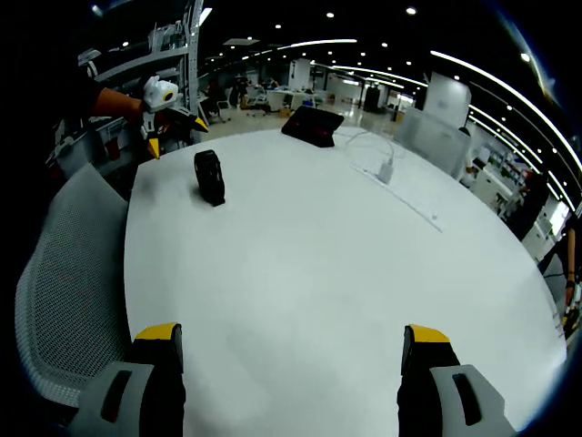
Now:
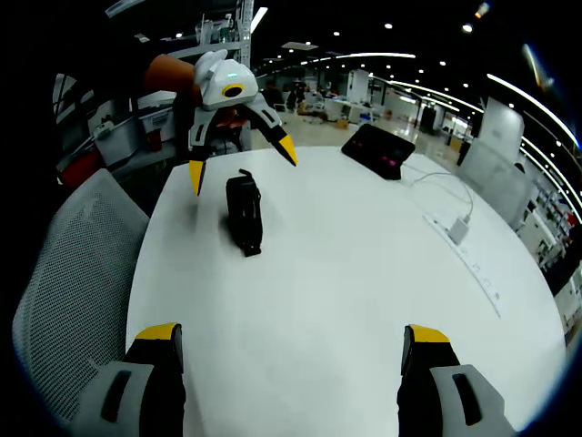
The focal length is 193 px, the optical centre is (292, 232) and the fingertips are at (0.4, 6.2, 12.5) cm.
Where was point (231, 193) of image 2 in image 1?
[198, 163]
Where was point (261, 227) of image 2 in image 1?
[223, 185]
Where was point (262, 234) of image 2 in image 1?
[224, 189]
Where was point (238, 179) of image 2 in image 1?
[203, 153]
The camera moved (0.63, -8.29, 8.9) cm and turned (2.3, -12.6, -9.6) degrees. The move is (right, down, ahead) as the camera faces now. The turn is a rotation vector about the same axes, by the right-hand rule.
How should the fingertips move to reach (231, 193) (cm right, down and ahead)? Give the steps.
In image 1: (198, 163)
Lens distortion: too large to triangulate
Depth ~ 25.2 cm
Right of the camera ~ -8.4 cm
Down from the camera ~ -5.3 cm
From the fingertips = (right, down, depth) - fingertips = (-8.4, -5.3, 25.2) - (0.4, 6.2, 12.5) = (-8.8, -11.5, 12.7) cm
Between the fingers? no
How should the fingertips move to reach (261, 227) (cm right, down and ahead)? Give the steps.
In image 1: (223, 185)
Lens distortion: too large to triangulate
Depth ~ 27.1 cm
Right of the camera = (x - centre x) * depth / focal length = (261 - 292) * 27.1 / 193 = -4.4 cm
Down from the camera = (y - centre y) * depth / focal length = (227 - 232) * 27.1 / 193 = -0.7 cm
From the fingertips = (right, down, depth) - fingertips = (-4.4, -0.7, 27.1) - (0.4, 6.2, 12.5) = (-4.8, -6.9, 14.6) cm
Between the fingers? no
